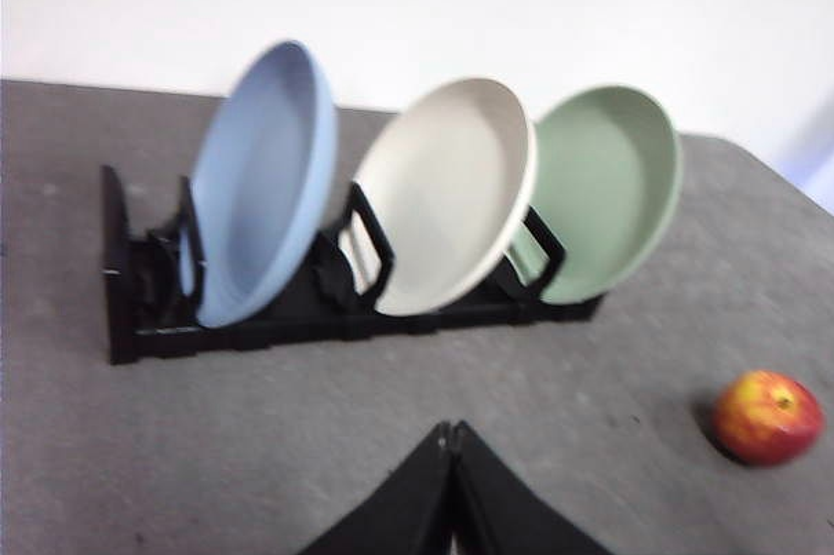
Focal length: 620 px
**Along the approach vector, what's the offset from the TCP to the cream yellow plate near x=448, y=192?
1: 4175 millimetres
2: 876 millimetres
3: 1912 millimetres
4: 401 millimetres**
4

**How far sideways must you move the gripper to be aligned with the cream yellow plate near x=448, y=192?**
Left by 2 millimetres

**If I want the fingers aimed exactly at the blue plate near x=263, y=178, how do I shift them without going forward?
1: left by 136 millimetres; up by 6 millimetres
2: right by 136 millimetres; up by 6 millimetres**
1

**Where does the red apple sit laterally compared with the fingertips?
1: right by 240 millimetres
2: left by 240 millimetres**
1

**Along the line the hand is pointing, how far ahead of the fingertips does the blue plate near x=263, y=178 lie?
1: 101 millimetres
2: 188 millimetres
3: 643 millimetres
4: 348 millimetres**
4

